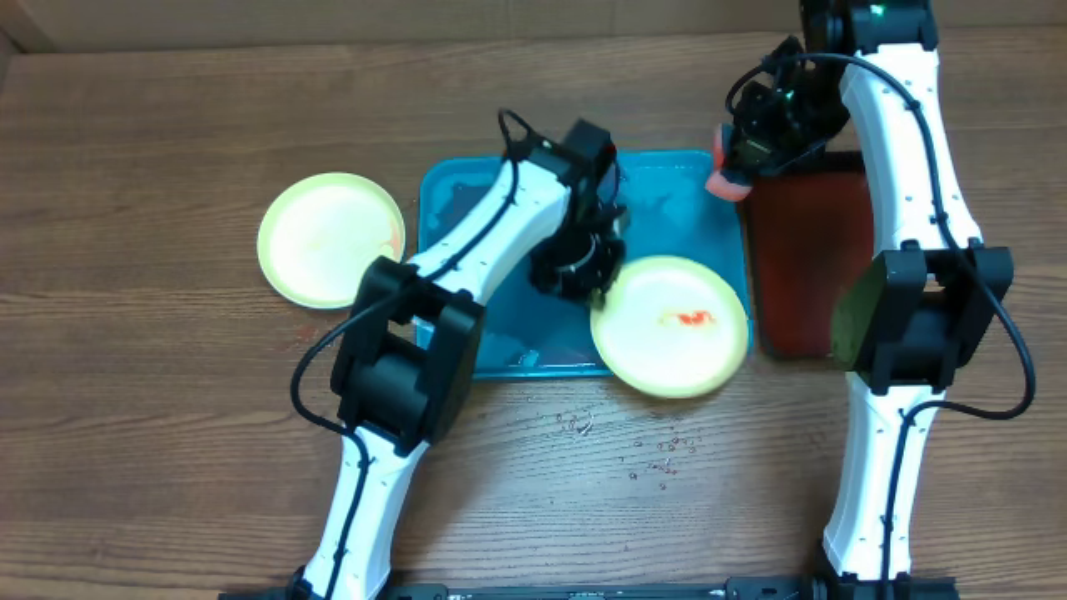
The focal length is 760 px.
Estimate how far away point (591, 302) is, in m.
0.84
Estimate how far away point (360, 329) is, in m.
0.55
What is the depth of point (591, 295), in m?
0.83
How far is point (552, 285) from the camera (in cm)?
83.6
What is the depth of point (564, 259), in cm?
79.3
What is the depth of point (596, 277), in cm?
81.6
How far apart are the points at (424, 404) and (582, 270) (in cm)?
31.0
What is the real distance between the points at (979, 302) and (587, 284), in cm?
37.7
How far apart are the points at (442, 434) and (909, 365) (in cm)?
36.5
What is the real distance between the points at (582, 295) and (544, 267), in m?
0.06
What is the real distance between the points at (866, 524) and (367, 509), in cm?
41.8
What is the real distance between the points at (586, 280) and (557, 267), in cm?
3.6
